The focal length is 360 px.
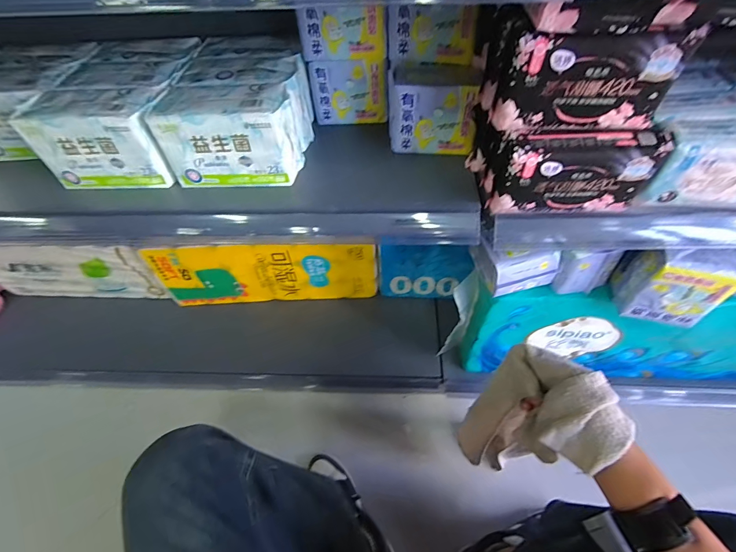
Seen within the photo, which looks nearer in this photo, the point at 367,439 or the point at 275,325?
the point at 367,439

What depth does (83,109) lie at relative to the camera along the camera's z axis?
45.9 cm

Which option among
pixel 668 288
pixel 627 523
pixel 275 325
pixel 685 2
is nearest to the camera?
pixel 685 2

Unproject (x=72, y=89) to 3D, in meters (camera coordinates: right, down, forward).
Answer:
(-0.412, -0.260, 0.501)

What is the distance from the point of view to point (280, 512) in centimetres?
49.7

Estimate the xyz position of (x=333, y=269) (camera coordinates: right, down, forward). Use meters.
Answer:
(-0.084, -0.015, 0.881)

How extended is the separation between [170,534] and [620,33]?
67.5 centimetres

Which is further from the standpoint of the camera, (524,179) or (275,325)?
(275,325)

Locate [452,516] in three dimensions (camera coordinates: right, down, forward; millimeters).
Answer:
(199, 565, 844)

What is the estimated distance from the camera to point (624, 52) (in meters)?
0.335

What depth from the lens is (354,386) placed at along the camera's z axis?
932mm

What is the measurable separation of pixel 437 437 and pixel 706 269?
2.170 feet

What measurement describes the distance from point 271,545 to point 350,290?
1.908 ft

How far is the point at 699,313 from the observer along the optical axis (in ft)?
1.763

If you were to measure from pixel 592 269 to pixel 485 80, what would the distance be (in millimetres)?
336

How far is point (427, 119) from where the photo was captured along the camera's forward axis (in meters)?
0.498

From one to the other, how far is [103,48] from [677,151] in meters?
0.819

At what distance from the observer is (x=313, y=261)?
33.78 inches

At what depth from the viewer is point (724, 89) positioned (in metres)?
0.445

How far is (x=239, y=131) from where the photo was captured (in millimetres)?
452

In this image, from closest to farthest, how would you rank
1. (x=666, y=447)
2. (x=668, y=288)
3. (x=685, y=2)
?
(x=685, y=2) < (x=668, y=288) < (x=666, y=447)

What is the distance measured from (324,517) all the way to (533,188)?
2.045 ft

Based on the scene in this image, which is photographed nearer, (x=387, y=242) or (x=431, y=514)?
(x=387, y=242)
